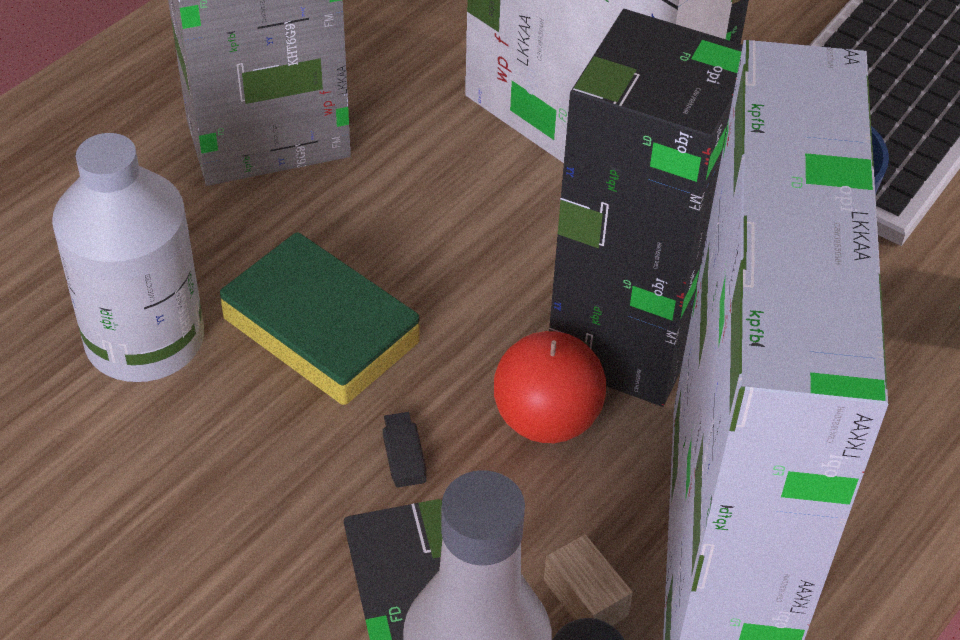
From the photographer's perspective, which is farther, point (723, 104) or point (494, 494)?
point (723, 104)

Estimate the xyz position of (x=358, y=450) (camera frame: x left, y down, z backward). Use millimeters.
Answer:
(66, 71, -879)

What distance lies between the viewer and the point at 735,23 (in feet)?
3.420

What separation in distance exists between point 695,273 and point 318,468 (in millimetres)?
227

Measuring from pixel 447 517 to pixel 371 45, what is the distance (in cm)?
58.1

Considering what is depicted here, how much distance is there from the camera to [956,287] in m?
0.966

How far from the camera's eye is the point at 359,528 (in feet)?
2.775

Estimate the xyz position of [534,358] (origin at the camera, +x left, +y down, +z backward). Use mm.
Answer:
(-29, 20, -853)

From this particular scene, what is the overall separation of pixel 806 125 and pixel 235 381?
1.251 ft

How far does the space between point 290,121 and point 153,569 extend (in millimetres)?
300

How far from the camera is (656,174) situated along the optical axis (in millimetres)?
777

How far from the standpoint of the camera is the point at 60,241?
0.837m

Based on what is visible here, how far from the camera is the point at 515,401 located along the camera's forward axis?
2.796 ft

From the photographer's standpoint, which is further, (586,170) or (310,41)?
(310,41)

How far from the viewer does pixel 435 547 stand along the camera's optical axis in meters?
0.839

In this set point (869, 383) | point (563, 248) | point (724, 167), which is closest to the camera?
point (869, 383)

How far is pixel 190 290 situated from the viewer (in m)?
0.885
